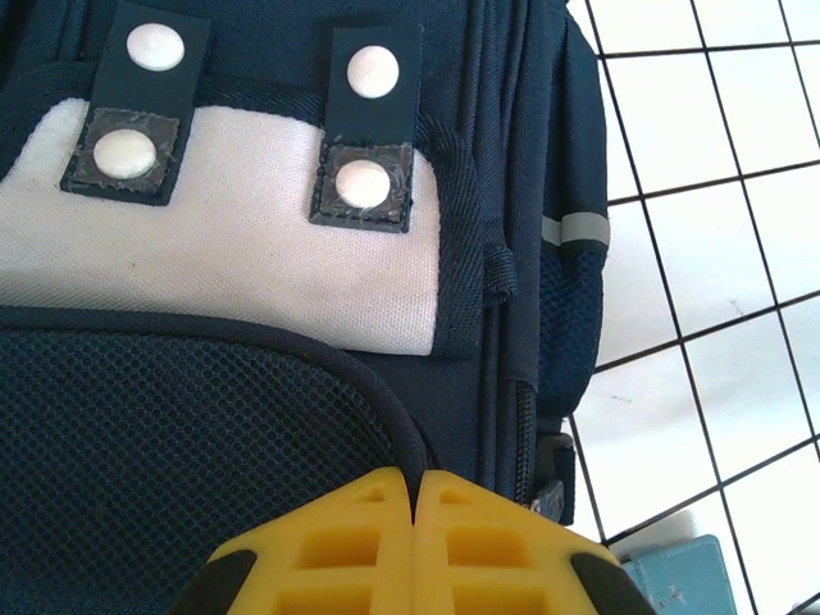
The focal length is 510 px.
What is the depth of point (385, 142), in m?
0.127
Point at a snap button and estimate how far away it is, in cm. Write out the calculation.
Position in the image: (155, 45)
Opposite edges: (127, 47), (183, 47)
Apparent size = 183 − 127 = 56 px
Physical size ≈ 1.3 cm
Depth = focal length × physical size ÷ apparent size = 510 × 1.3 ÷ 56 = 11.8 cm
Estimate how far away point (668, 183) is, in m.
0.350
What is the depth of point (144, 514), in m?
0.097
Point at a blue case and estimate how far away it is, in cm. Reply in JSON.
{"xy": [682, 579], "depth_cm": 29.3}
